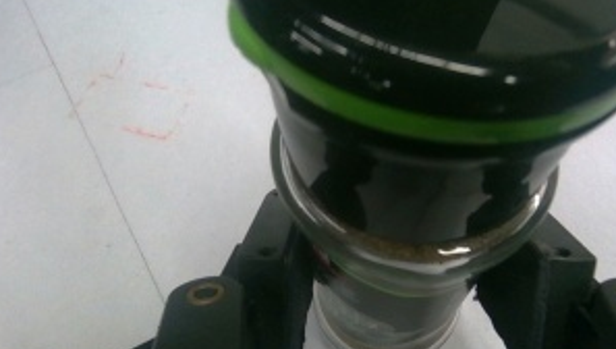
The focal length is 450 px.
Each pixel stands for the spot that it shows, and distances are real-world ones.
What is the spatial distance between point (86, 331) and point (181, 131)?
0.240 feet

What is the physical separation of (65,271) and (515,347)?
0.432 ft

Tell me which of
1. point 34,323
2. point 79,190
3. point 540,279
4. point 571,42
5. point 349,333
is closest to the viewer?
point 571,42

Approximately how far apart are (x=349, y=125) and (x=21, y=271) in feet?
0.467

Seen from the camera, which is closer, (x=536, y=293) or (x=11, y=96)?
(x=536, y=293)

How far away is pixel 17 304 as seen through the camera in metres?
0.141

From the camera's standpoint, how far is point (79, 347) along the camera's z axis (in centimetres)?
13.2

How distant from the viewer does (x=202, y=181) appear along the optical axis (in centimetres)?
15.9

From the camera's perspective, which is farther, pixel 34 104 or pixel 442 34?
pixel 34 104

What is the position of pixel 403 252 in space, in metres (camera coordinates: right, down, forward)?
(0.013, 0.011, 0.061)

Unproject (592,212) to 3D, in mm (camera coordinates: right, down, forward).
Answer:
(92, 12, 137)

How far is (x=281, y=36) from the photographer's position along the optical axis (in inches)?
1.76

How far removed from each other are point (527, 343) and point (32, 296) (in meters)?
0.139

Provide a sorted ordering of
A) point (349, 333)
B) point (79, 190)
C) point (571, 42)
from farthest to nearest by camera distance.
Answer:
point (79, 190) → point (349, 333) → point (571, 42)

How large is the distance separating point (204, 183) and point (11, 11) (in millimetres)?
137

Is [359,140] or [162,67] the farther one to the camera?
[162,67]

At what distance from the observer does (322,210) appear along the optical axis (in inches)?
2.48

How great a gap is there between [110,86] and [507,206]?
6.75 inches

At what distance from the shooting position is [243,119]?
172mm

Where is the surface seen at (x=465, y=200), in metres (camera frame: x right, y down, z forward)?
(0.018, 0.003, 0.051)

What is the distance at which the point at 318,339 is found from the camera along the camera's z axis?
125 millimetres

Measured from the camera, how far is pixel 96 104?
0.183 m

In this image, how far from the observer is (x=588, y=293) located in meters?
0.067
